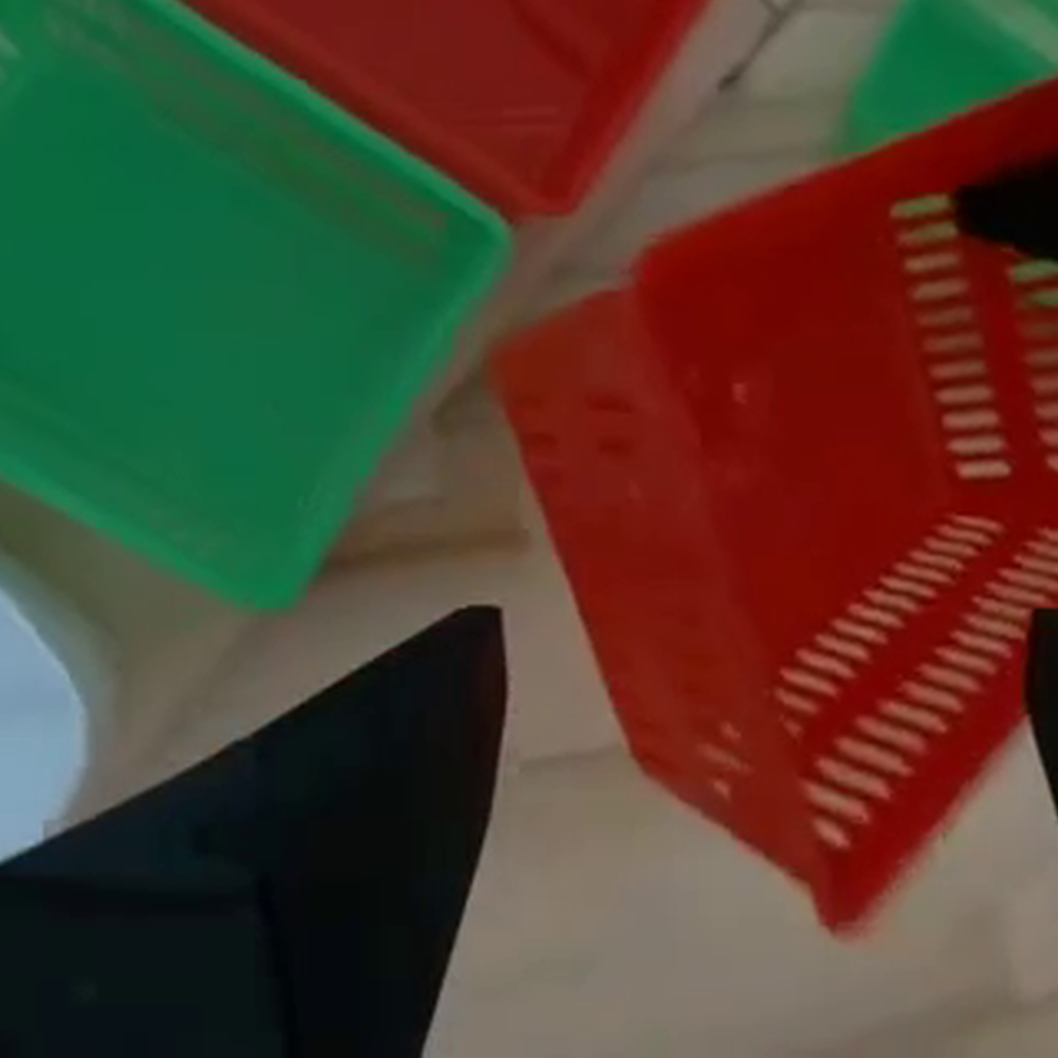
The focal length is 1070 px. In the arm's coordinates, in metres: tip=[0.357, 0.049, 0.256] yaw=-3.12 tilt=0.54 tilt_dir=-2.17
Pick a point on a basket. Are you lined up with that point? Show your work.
Basket: at (861, 530)
Where the gripper would land: (458, 597)
Error right in the picture ≈ 0.081 m
Error up in the picture ≈ 0.018 m
Picture right, in the arm's axes = (cos(yaw), sin(yaw)) = (cos(-3.12), sin(-3.12)) = (-1.000, -0.022)
Picture up, in the arm's axes = (-sin(yaw), cos(yaw)) = (0.022, -1.000)
Move = error right × picture right + error up × picture up = 0.081 × (-1.000, -0.022) + 0.018 × (0.022, -1.000) = (-0.081, -0.020) m
New position = tip + move = (0.357, 0.049) + (-0.081, -0.020) = (0.276, 0.029) m
Distance to move = √((-0.081)² + (-0.020)²) = 0.083 m
Lined up (within 0.02 m)? 0.083 ≥ 0.02, so no
